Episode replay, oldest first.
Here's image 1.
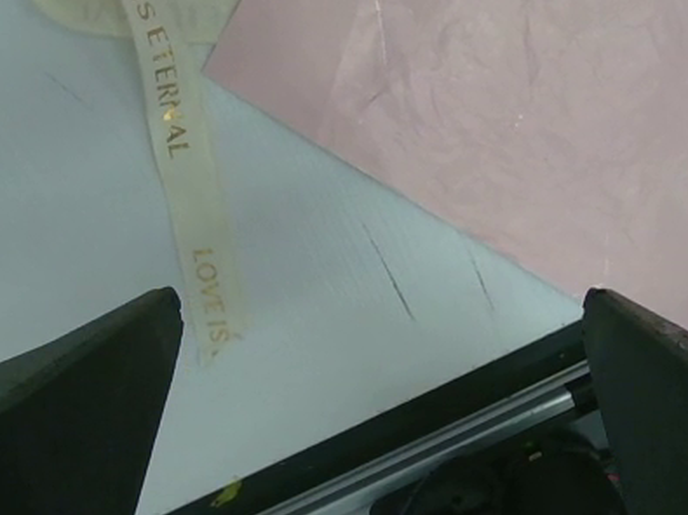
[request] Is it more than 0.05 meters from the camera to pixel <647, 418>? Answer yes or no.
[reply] Yes.
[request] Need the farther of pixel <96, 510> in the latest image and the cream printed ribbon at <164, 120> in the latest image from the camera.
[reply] I'd go with the cream printed ribbon at <164, 120> in the latest image.
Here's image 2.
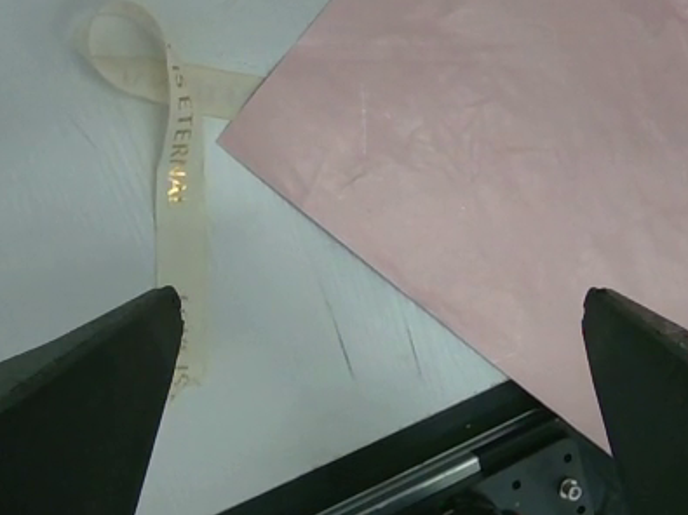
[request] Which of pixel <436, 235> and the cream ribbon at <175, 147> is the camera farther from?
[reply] Pixel <436, 235> is farther.
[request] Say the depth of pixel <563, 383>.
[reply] Somewhere near 0.444 meters.
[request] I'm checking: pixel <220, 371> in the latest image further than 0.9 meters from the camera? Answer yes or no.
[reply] No.
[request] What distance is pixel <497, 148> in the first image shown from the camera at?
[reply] The depth is 0.325 meters.
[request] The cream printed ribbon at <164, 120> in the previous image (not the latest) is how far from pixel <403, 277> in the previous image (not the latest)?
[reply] Roughly 0.137 meters in a straight line.
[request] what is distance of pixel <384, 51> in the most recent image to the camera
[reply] It's 0.380 meters away.
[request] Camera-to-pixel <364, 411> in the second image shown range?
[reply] 0.409 meters from the camera.
